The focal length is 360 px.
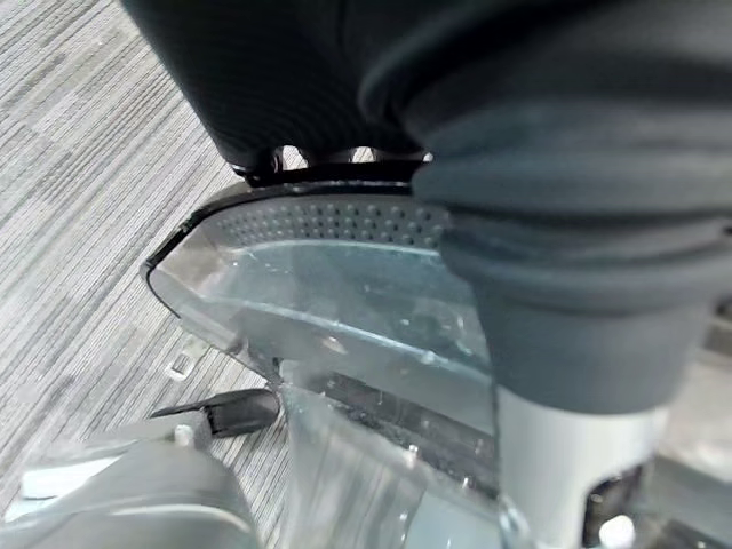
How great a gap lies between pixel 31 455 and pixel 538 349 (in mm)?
658

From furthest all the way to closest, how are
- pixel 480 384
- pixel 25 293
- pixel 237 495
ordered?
pixel 25 293 > pixel 237 495 > pixel 480 384

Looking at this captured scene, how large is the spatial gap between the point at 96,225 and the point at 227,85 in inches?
23.29

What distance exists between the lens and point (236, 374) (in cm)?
55.8

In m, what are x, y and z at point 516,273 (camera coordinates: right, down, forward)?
(0.024, -0.004, 0.061)

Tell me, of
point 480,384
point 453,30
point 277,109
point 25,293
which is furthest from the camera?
point 25,293

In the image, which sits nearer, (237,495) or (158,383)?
(237,495)

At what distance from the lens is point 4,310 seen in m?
0.48

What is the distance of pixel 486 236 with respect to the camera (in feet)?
0.21

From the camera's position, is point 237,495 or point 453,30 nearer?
point 453,30

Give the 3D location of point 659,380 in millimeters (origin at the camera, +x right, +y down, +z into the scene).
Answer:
(50, 15, 63)

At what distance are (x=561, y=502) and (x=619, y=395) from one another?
0.03 meters

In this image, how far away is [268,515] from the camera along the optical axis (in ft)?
1.80

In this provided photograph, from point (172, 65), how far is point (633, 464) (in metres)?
0.12

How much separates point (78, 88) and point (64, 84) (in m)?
0.02

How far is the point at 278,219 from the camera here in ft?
0.42

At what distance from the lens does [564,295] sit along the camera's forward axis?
5.8cm

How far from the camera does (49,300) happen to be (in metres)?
0.50

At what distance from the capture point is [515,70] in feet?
0.16

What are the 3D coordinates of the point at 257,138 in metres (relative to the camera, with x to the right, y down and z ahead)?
(-0.028, -0.037, 0.084)

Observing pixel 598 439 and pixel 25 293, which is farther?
pixel 25 293

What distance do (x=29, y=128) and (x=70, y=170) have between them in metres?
0.08

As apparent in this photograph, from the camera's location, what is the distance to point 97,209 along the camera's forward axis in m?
0.53
